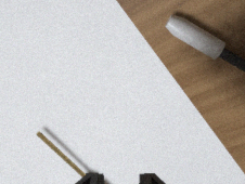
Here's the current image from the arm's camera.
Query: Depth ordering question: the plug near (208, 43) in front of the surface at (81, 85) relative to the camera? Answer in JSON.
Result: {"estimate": true}
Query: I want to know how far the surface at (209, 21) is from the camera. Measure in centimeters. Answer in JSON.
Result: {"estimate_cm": 20.5}
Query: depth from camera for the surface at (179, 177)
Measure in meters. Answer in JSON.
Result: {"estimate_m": 0.301}
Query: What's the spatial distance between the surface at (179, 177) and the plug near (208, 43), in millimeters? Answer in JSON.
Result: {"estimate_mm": 145}
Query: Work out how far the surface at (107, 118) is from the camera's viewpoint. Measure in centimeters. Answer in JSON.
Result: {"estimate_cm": 27.5}
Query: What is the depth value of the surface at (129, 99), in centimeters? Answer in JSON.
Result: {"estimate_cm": 25.7}
